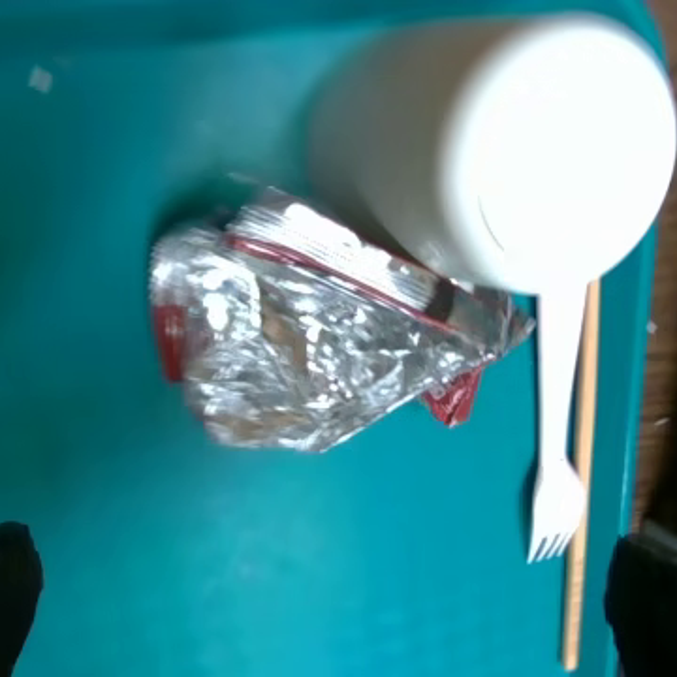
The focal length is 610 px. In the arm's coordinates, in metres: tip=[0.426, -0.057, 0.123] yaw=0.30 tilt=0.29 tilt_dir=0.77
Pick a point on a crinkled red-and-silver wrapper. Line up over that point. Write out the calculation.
Crinkled red-and-silver wrapper: pixel (313, 330)
Spot straight below the gripper: (249, 368)
Offset right in the picture ≈ 0.018 m
Offset up in the picture ≈ 0.010 m
Picture right, in the arm's axes = (cos(yaw), sin(yaw)) = (cos(0.30), sin(0.30)) = (0.955, 0.296)
Picture up, in the arm's axes = (-sin(yaw), cos(yaw)) = (-0.296, 0.955)
Move = offset right × picture right + offset up × picture up = 0.018 × (0.955, 0.296) + 0.010 × (-0.296, 0.955) = (0.014, 0.015) m
Target = tip + move = (0.426, -0.057) + (0.014, 0.015) = (0.440, -0.042) m
Distance to move = √(0.014² + 0.015²) = 0.021 m
Lined up to begin with (within 0.02 m)? 0.021 ≥ 0.02, so no
